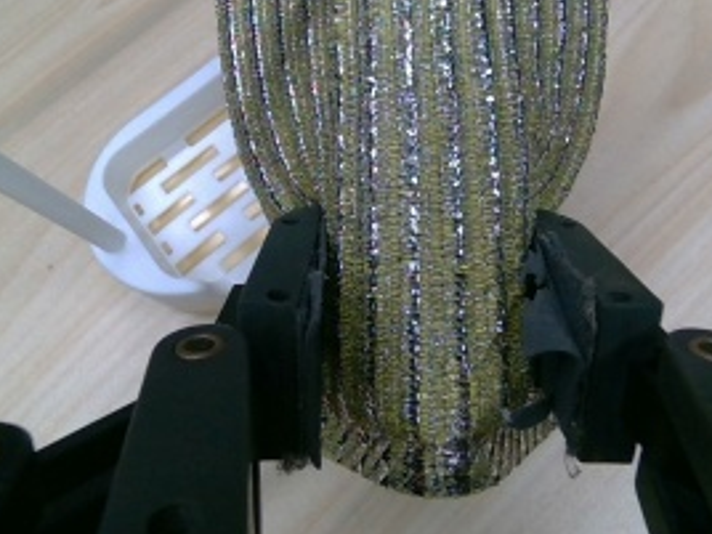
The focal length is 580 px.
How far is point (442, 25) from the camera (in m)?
0.085
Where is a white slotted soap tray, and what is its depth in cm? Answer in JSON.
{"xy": [168, 192], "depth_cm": 19.0}
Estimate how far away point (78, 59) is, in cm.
22.9
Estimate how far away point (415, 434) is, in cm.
8.5
